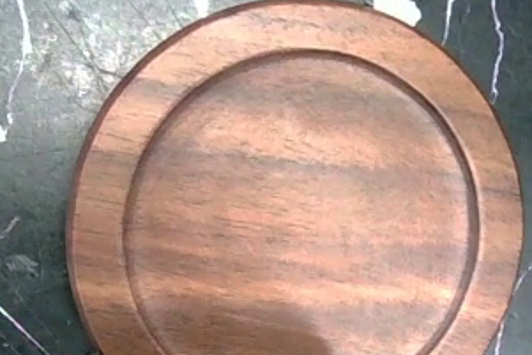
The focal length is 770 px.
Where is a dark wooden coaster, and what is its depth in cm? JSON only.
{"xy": [297, 226], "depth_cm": 14.8}
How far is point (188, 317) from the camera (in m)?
0.148
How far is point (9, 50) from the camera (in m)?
0.141
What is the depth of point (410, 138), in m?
0.148
